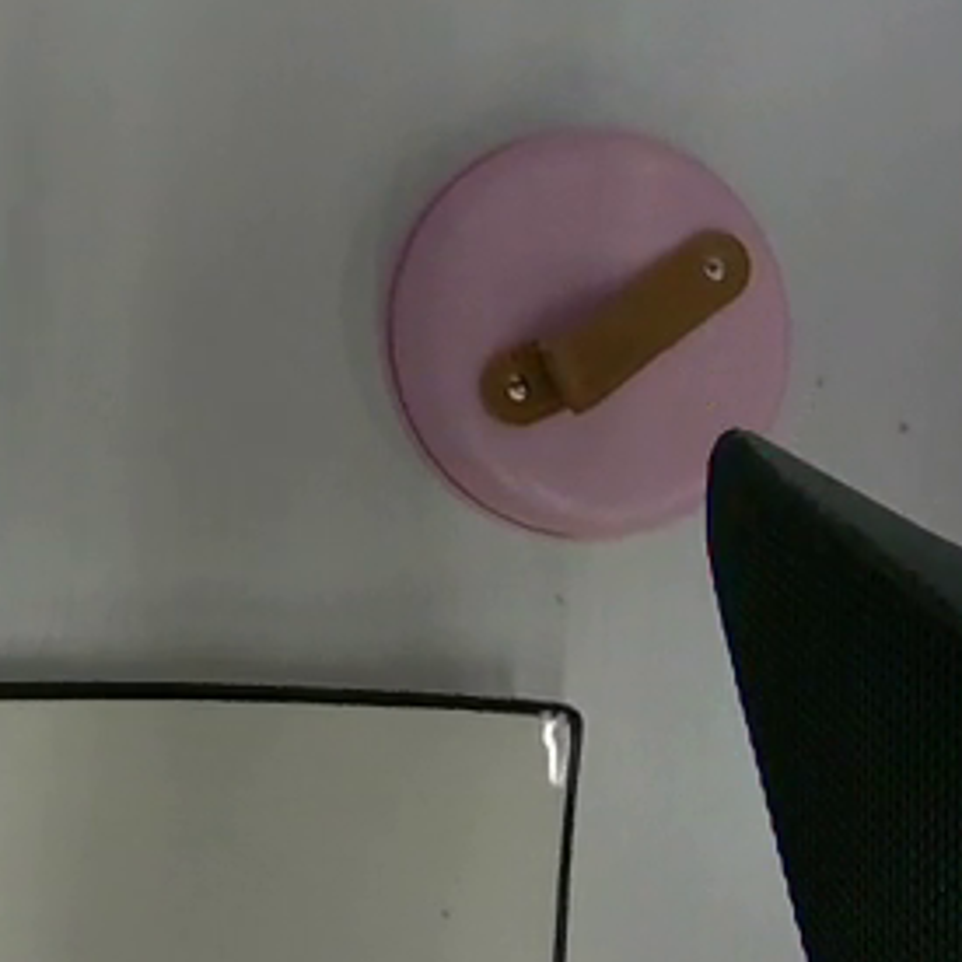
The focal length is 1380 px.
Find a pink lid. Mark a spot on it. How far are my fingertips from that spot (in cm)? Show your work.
Where the fingertips would meet: at (290, 467), depth ≈ 14.9 cm
Pink lid: at (554, 218), depth ≈ 34.9 cm
Forward = object depth - fingertip depth = 34.9 - 14.9 = 20.0 cm
Right of the fingertips ≈ 6.5 cm
Down from the fingertips ≈ -3.8 cm
Distance = √(forward² + right² + down²) = √(20.0² + 6.5² + (-3.8)²) = 21.4 cm
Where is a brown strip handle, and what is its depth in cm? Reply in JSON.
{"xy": [554, 376], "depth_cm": 33.3}
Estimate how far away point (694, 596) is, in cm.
37.1
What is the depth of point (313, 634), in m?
0.348
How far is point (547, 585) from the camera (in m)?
0.362
